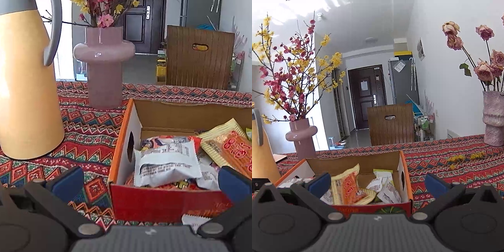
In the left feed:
### Between the open cardboard box at pixel column 210, row 111 and the yellow-and-orange packet at pixel column 241, row 150, which is at greater depth? Tell me briefly.
Looks like the open cardboard box.

### How much does the white packet at pixel column 165, row 162 measure along its longest side in cm? Round it. Answer in a sentence.
It's 7 cm long.

### How far is the white packet at pixel column 165, row 162 from where the picture was taken in cm? Round it. Answer in a sentence.
I'd estimate 23 cm.

### The white packet at pixel column 165, row 162 and the tall yellow thermos jug at pixel column 19, row 77: distance in cm? Round it. Answer in a sentence.
That's roughly 24 cm.

